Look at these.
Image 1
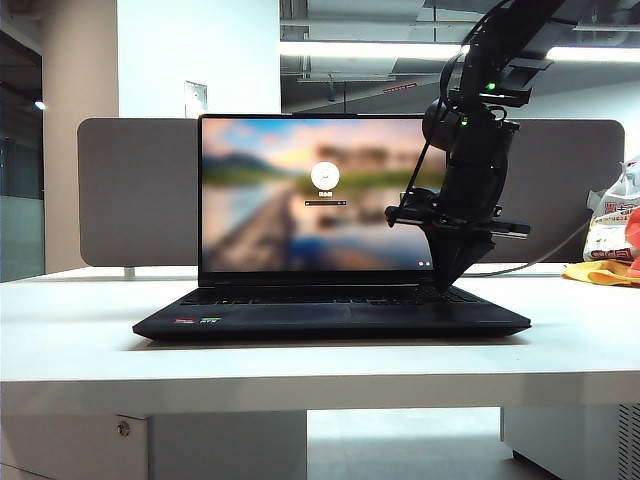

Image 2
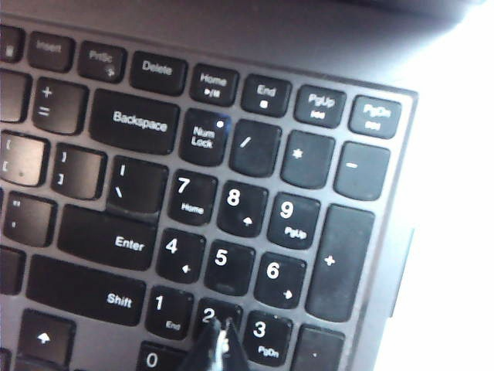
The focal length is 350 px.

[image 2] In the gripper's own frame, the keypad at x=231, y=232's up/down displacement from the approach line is 1.4 centimeters up.
